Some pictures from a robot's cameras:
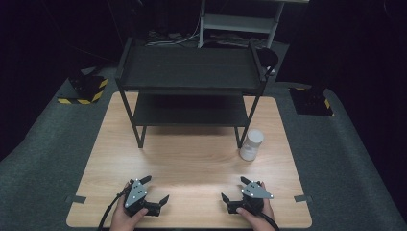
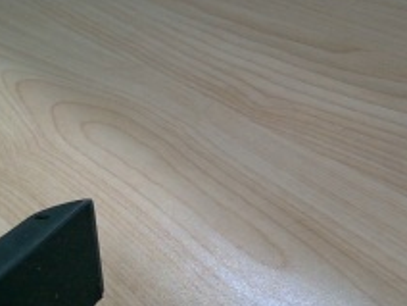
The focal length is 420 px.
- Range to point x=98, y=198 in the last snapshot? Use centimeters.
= 22.8
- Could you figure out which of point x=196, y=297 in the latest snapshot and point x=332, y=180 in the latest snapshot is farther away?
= point x=332, y=180 in the latest snapshot
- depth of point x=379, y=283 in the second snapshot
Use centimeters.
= 17.2
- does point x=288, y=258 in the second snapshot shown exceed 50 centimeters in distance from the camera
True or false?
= false
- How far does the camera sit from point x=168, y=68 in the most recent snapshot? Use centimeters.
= 32.9
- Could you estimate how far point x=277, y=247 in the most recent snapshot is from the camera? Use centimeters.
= 19.3
